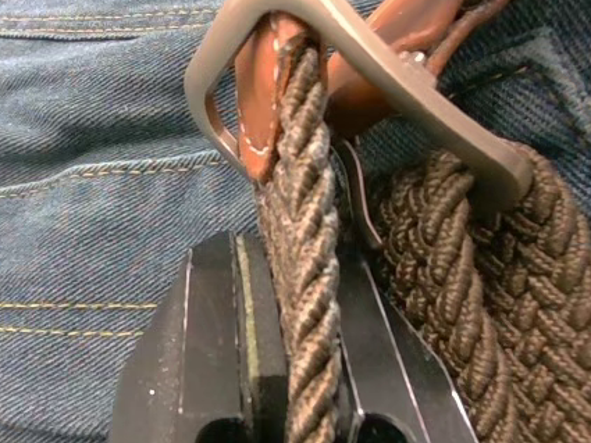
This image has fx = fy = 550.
Range to the point at (46, 125)?
A: 22.5 centimetres
B: 14.0 centimetres
Answer: B
Which is the more distant of the point at (27, 440) and the point at (320, 425)?
A: the point at (320, 425)
B: the point at (27, 440)
Answer: B
Give me the range from the camera to the point at (3, 286).
A: 3.2 centimetres
B: 6.2 centimetres
C: 11.8 centimetres
Answer: C
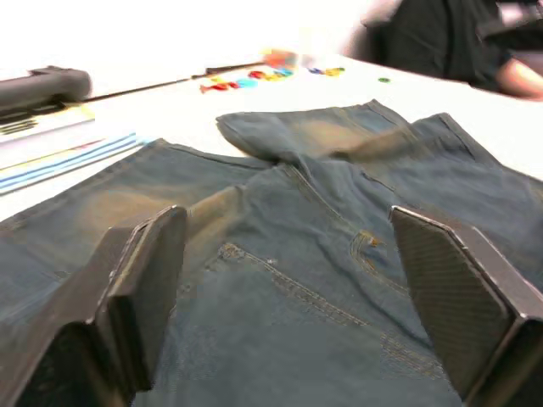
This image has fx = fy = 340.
Range to the point at (75, 151)?
A: 85.9 centimetres
B: 39.7 centimetres
Answer: B
Which is the more distant of the point at (350, 370) and the point at (331, 97)?
A: the point at (350, 370)
B: the point at (331, 97)
Answer: B
Give me the range from the camera to the point at (534, 241).
A: 122.3 centimetres
B: 59.6 centimetres
C: 29.1 centimetres
Answer: C
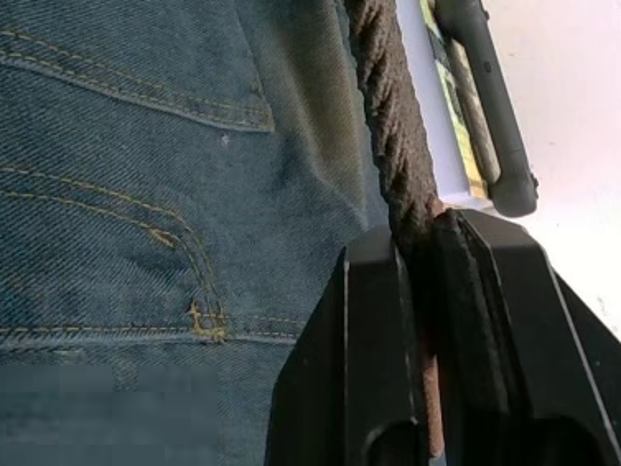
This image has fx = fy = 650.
Range to the point at (593, 386)?
A: 10.2 centimetres
B: 6.0 centimetres
Answer: B
Which is the more distant of the point at (524, 284) and the point at (534, 125)?
A: the point at (534, 125)
B: the point at (524, 284)
Answer: A
Give me the range from the camera to the point at (496, 272).
A: 11.2 centimetres
B: 7.1 centimetres
C: 2.9 centimetres
D: 4.6 centimetres
Answer: B
